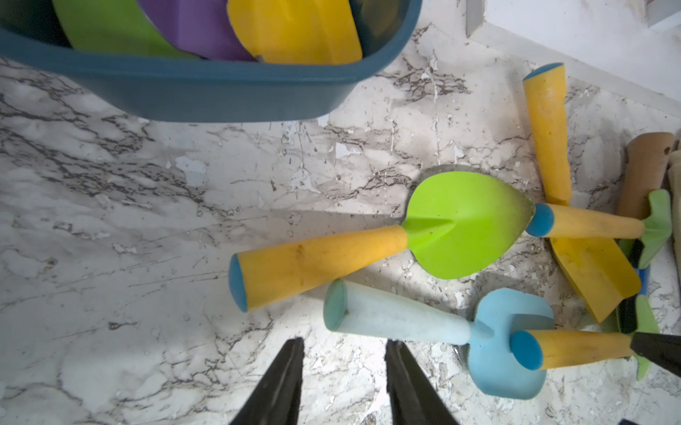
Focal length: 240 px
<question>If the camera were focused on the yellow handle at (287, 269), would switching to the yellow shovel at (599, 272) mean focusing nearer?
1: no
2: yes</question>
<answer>1</answer>
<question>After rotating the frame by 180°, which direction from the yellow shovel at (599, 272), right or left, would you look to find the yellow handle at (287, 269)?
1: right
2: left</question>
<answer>1</answer>
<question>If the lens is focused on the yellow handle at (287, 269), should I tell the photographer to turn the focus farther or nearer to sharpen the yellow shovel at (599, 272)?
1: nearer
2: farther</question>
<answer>2</answer>
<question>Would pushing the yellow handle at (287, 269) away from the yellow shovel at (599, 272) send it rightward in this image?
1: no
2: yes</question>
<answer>1</answer>
